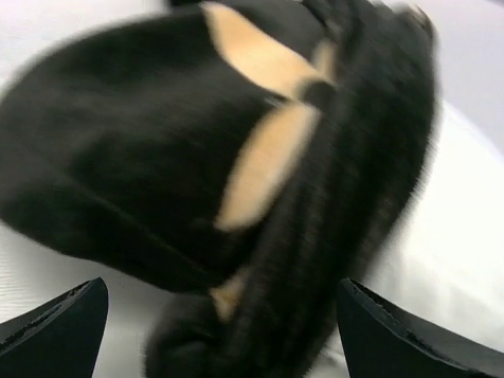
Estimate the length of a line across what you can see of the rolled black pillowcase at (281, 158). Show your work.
True size ≈ 20.9 cm
Edges: (136, 278), (435, 33)
Apparent size = √((435 - 136)² + (278 - 33)²) = 387 px
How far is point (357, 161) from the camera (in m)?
0.183
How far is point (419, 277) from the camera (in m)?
0.228
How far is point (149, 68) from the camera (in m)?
0.200
